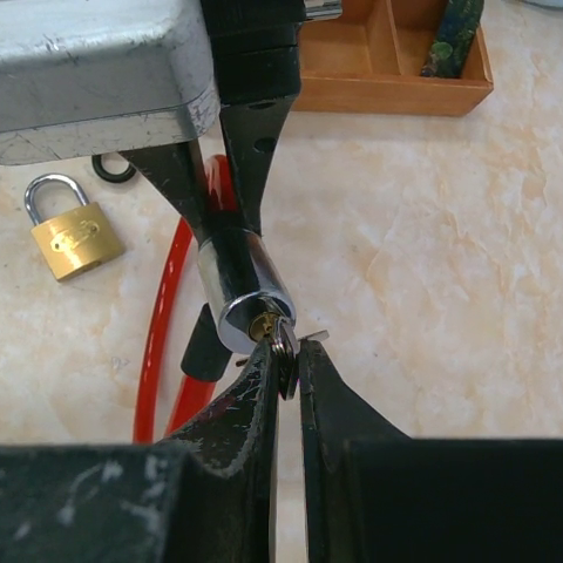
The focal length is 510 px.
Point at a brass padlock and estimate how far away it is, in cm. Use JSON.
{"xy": [75, 237], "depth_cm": 34.0}
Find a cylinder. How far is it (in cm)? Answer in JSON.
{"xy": [248, 296], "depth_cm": 14.8}
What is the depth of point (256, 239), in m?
0.180
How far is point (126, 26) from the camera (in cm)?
6.5
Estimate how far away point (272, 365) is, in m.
0.123
